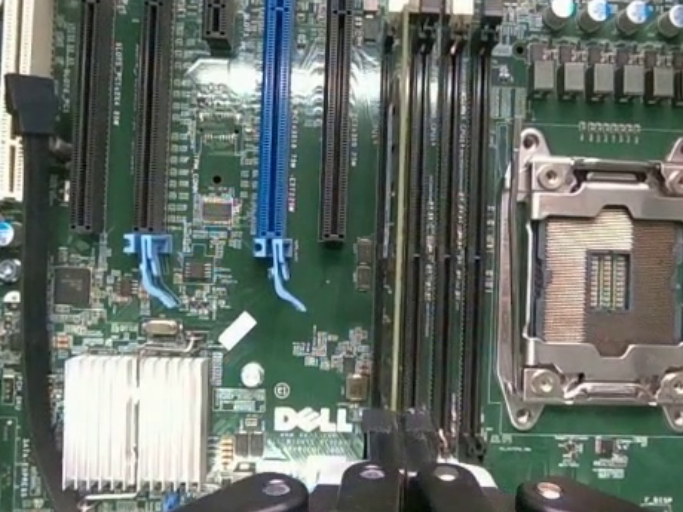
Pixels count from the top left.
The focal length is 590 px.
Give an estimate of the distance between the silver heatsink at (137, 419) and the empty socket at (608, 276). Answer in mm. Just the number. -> 165
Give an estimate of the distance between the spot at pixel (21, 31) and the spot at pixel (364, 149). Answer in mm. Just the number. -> 116
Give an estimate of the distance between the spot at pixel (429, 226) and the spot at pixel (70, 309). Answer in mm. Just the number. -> 125
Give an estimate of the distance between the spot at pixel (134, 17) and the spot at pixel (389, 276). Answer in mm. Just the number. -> 125
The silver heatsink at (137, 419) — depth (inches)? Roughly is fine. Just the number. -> 8
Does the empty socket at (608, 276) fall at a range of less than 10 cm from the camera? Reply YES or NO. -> NO
